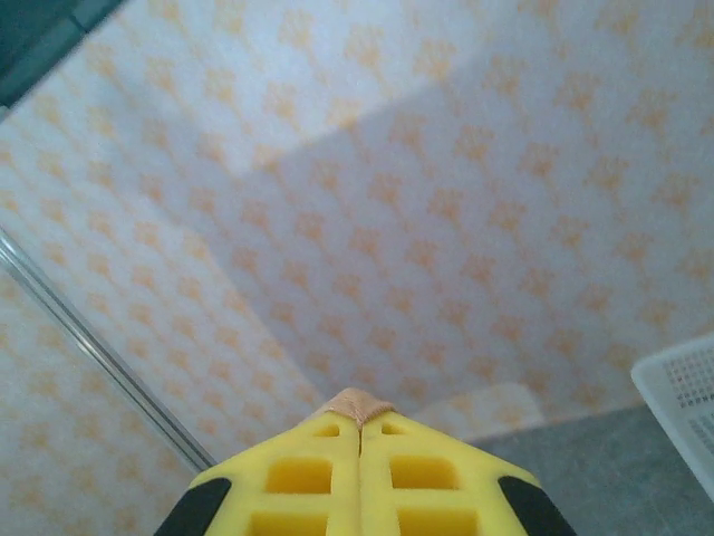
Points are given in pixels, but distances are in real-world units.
what is distance between the point at (299, 25) and the point at (127, 321)
=> 666 mm
Determine whether the point at (37, 266) is positioned farther from the camera than the point at (198, 211). Reply YES or NO.
=> YES
In terms of distance to the camera, which is greater: the point at (76, 360) or the point at (658, 381)?
=> the point at (76, 360)
Please report the distance between the lens and the point at (626, 478).
=> 644 mm
What's the range from the camera to the point at (127, 321)?
=> 889 mm
Need depth of the point at (299, 25) from the camera.
=> 580 mm
Measure the point at (76, 360) to the point at (658, 381), straight line.
=> 1063 mm
Distance of the point at (198, 211) relative to the point at (626, 478)?
=> 794 mm
